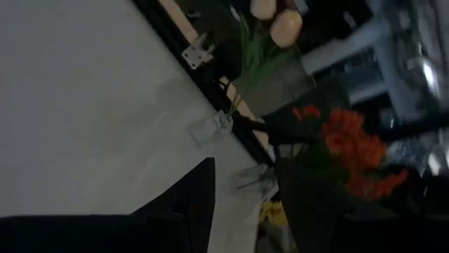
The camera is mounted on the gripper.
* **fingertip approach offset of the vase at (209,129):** 36 centimetres.
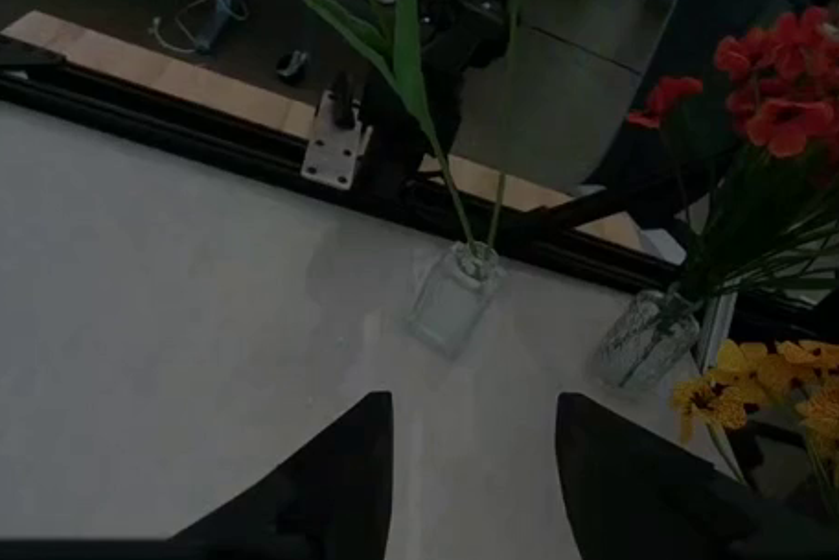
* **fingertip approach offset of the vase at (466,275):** 37 centimetres.
